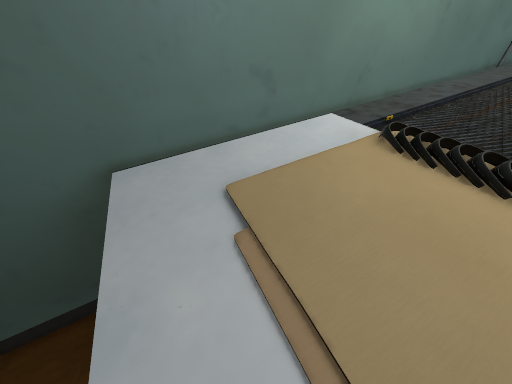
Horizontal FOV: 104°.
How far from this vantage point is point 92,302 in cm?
90.9

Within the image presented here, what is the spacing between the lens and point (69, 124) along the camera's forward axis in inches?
21.04

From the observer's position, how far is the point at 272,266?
0.269 metres

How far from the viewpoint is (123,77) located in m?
0.532

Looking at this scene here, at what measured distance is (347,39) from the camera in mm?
765

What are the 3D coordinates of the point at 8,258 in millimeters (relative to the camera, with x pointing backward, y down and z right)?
(-648, 215, -801)

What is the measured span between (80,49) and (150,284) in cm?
57.0

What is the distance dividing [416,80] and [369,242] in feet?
4.144

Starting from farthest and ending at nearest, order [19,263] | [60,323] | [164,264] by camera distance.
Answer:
[60,323], [19,263], [164,264]

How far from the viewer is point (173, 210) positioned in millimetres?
375

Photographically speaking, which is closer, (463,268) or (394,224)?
(463,268)

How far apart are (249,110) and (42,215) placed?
0.753 metres

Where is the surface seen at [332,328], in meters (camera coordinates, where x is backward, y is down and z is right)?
(-0.206, 0.140, 0.079)

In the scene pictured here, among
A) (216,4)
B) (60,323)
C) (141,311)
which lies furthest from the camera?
(60,323)

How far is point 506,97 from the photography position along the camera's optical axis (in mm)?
774

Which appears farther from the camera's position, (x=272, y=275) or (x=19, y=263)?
(x=19, y=263)

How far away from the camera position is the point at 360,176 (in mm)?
398

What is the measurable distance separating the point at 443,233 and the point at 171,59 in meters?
0.713

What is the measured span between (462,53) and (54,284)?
228.7 centimetres

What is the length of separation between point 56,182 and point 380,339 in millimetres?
835

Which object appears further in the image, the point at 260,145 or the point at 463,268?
the point at 260,145

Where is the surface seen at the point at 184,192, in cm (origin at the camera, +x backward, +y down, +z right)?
(-41.5, 0.1, -14.8)

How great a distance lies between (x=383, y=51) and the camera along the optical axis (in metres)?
0.874
